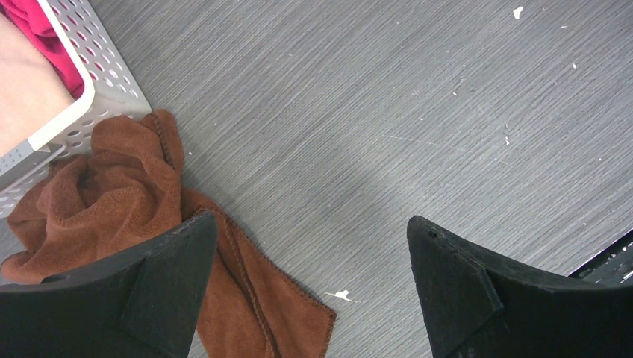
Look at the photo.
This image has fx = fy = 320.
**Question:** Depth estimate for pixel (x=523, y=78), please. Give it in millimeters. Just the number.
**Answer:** 263

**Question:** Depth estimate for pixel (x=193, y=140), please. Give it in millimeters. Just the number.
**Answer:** 300

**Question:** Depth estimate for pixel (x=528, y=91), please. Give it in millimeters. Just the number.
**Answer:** 263

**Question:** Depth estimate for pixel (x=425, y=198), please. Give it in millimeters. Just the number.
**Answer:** 273

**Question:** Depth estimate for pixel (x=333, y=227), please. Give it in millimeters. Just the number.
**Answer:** 283

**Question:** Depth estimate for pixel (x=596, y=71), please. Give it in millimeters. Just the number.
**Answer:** 256

